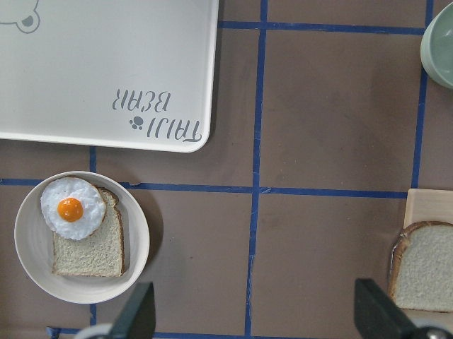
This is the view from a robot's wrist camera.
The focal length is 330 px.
Pushing it away from the image centre, which direction does the bread located at (420, 285) go: right or left?
right
If the image were mirrored left-to-right, which side would the bread located at (420, 285) be on relative to the fried egg located at (73, 205), left or right?
left
Would a rule saying the gripper must be to the right of the fried egg located at (73, 205), in the camera's view, be satisfied?
yes
